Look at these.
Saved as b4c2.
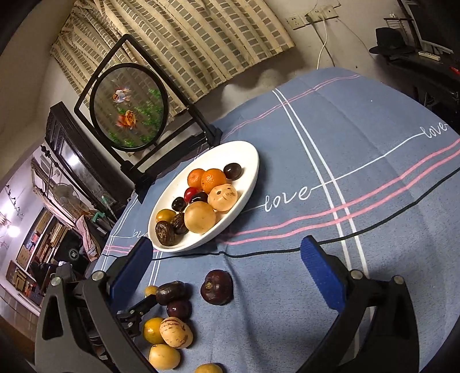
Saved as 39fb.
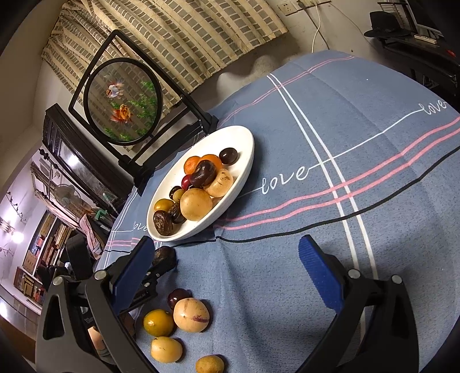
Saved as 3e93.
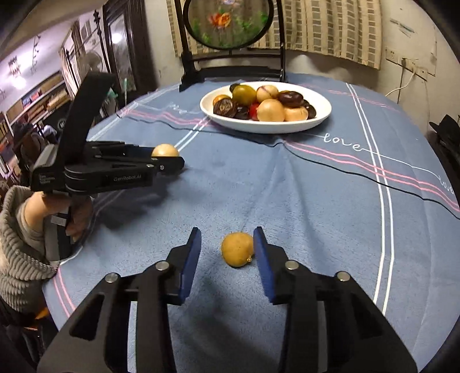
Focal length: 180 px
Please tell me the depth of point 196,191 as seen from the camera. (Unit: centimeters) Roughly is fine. The depth is 20 centimetres.
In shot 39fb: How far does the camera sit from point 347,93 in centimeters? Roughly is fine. The depth is 20 centimetres.
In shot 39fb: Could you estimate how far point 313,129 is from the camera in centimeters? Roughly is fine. Around 21 centimetres.
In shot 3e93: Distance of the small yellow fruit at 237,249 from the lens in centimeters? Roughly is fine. Its depth is about 12 centimetres.
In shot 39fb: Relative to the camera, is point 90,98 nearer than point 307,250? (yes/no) no
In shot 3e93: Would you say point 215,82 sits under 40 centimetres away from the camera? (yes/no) no
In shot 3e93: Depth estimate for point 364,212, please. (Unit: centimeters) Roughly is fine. 14 centimetres from the camera.
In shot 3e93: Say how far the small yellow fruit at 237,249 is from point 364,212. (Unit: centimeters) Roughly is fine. It comes to 14 centimetres.
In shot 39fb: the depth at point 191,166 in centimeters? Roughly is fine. 33 centimetres or so.
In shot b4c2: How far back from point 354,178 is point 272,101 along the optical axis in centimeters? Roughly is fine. Roughly 28 centimetres farther from the camera.
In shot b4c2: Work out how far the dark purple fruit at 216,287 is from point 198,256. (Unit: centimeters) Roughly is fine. The distance is about 8 centimetres.
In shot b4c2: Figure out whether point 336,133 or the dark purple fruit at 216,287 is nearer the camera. The closer one is the dark purple fruit at 216,287.
